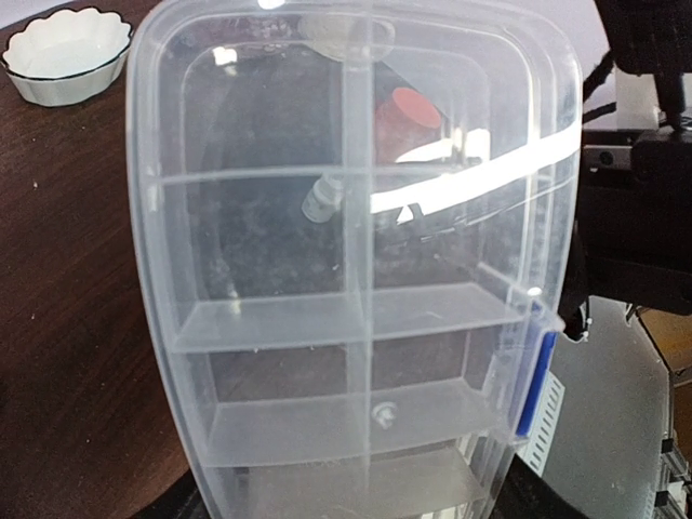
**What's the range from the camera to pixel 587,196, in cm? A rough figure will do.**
about 12 cm

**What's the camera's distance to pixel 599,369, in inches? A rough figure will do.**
about 18 in

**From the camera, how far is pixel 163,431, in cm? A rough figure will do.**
about 20 cm

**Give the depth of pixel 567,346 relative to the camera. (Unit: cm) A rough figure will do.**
about 43 cm

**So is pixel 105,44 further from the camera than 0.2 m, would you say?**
yes

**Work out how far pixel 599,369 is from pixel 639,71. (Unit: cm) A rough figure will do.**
about 50 cm

